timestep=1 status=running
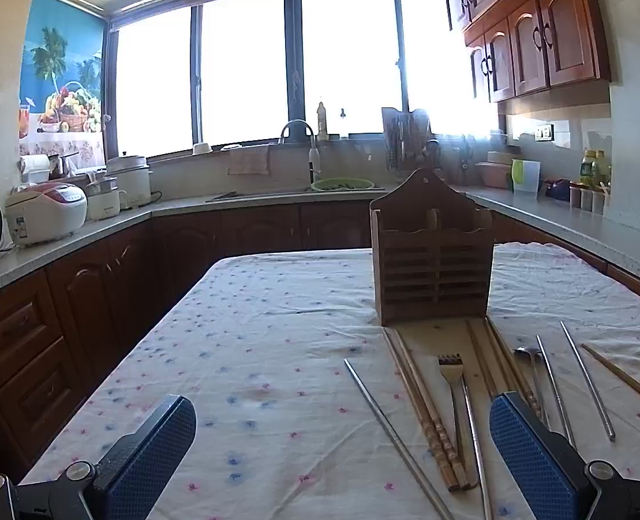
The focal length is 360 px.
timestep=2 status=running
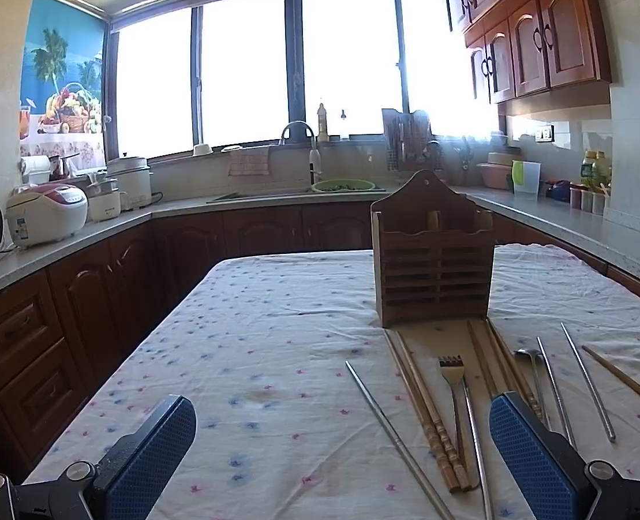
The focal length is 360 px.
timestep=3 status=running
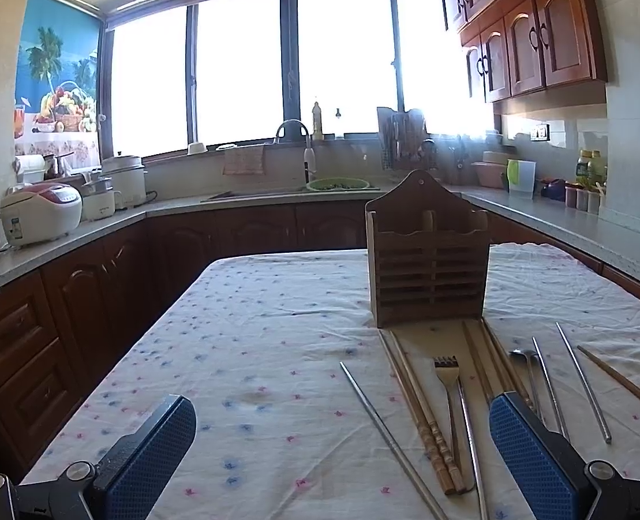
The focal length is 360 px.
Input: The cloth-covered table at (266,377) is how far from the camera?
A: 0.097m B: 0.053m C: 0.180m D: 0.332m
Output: D: 0.332m
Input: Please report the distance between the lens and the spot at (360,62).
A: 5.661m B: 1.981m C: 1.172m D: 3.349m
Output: B: 1.981m
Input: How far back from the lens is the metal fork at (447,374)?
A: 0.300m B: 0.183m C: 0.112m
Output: A: 0.300m
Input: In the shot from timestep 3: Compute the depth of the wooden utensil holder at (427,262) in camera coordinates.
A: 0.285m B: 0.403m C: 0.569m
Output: B: 0.403m
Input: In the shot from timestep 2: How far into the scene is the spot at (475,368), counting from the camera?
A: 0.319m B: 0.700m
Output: A: 0.319m
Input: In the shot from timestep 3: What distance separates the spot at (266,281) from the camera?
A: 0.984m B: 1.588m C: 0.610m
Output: C: 0.610m
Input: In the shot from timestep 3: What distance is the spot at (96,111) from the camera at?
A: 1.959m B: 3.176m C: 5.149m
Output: A: 1.959m
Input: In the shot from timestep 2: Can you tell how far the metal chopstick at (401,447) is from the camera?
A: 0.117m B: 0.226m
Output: B: 0.226m
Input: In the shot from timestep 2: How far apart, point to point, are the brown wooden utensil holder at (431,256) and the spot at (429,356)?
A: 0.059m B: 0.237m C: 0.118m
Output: C: 0.118m
